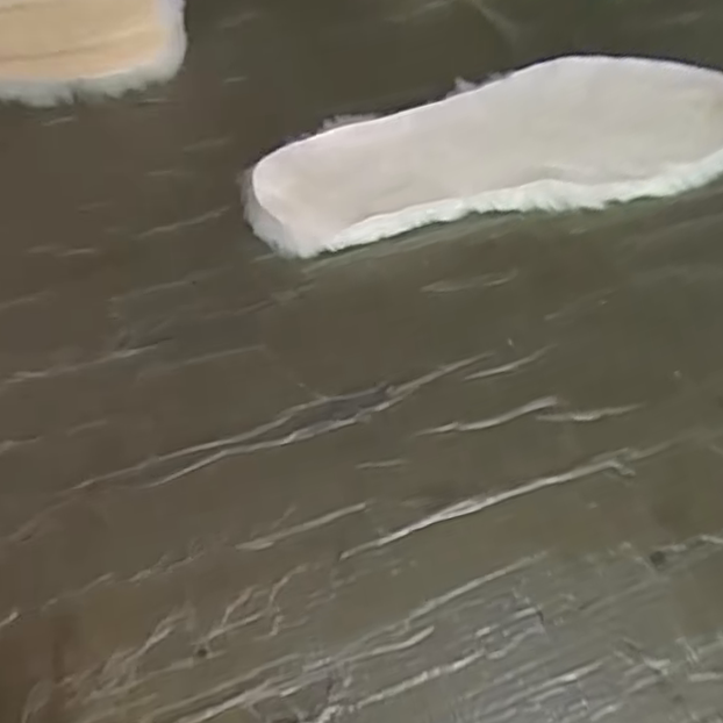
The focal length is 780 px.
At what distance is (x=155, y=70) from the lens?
445mm

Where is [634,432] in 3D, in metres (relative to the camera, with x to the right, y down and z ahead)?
(0.125, 0.033, 0.354)

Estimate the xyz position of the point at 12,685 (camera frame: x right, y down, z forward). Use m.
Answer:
(-0.131, 0.122, 0.297)

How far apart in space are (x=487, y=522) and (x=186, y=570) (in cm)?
12.8

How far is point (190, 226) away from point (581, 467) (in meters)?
0.23

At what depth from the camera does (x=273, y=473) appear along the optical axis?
1.125ft

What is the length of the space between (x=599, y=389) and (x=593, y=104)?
0.17 m

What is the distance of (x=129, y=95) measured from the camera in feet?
1.46

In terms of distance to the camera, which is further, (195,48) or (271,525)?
(195,48)

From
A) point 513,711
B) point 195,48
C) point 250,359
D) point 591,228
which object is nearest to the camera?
point 513,711

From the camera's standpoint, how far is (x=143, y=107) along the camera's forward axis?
0.45m

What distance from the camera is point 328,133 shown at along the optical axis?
1.366 feet

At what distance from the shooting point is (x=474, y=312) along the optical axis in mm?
385

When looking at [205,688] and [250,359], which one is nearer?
[205,688]

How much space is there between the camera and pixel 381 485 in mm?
339

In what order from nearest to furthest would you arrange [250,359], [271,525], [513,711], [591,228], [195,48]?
[513,711] < [271,525] < [250,359] < [591,228] < [195,48]

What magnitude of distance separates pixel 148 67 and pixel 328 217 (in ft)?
0.49

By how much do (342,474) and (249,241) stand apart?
0.14m

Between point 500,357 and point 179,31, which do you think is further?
point 179,31

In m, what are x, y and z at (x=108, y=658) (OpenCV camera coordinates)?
(-0.098, 0.115, 0.304)

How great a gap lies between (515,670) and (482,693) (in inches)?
0.63

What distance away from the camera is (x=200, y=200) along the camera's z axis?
0.42 m

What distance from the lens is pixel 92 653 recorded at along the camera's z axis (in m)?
0.30
